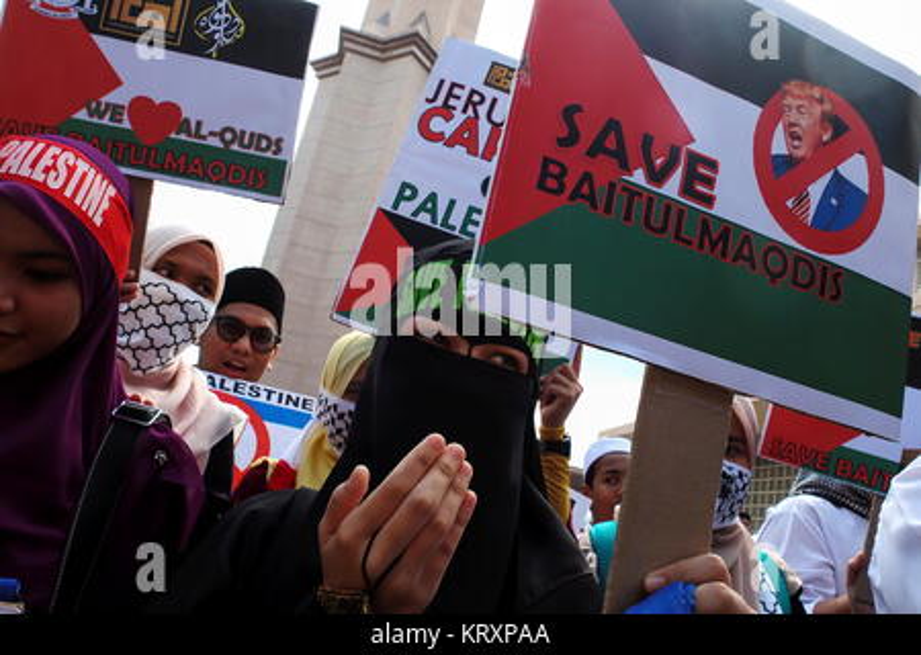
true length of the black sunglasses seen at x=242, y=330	0.14 m.
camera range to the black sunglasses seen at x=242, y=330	2.34 m.
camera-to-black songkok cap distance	2.33 m.
